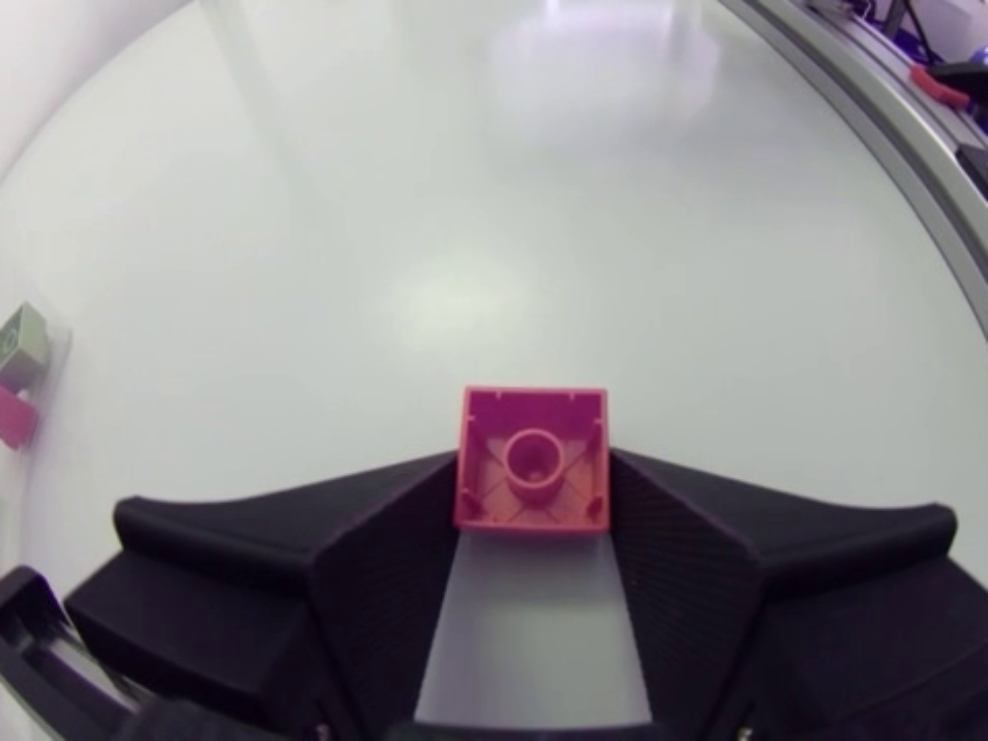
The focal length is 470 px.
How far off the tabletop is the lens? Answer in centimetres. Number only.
11.8

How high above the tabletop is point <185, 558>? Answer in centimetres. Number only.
7.3

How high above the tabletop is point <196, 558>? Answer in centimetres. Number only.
7.3

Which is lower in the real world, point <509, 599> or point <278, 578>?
point <509, 599>

